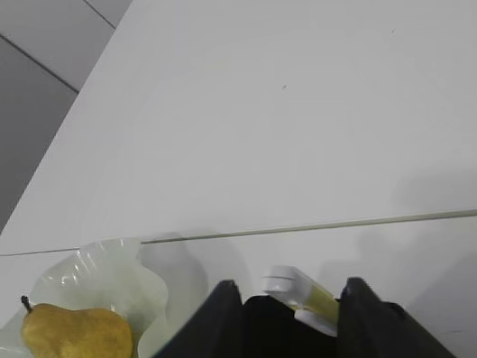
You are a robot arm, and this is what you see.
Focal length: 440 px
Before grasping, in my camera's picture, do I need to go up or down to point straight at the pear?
Shift down, then it points at the pear.
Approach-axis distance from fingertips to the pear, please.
Approximately 16.2 centimetres.
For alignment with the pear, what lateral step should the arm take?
That's 15.0 centimetres left.
